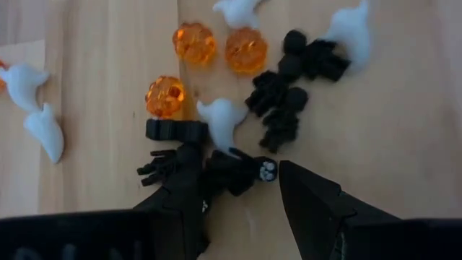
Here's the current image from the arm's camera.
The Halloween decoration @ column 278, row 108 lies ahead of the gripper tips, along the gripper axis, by 1.6 cm.
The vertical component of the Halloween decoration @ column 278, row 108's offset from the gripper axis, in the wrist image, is 2.7 cm up.
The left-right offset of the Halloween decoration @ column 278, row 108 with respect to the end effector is 1.2 cm to the right.
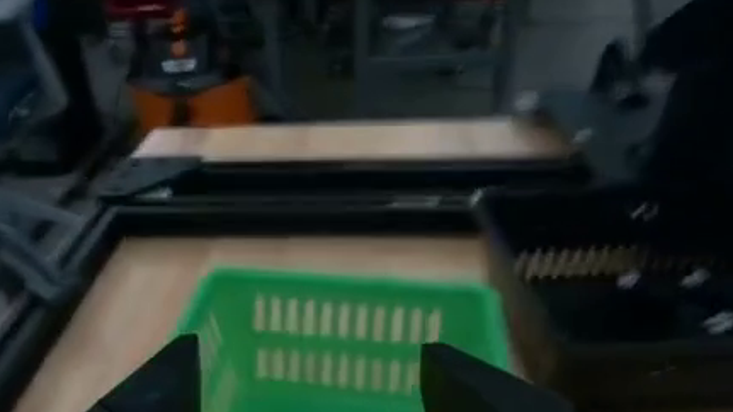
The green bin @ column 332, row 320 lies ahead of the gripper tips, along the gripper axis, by 10.8 cm.
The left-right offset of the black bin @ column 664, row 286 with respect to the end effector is 17.1 cm to the right.
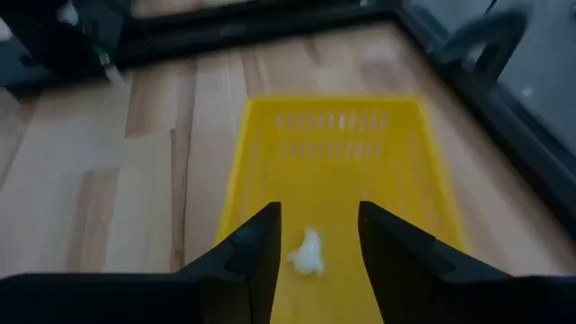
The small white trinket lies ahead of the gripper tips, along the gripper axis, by 5.6 cm.
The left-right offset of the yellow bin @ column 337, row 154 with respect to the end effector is 2.3 cm to the right.
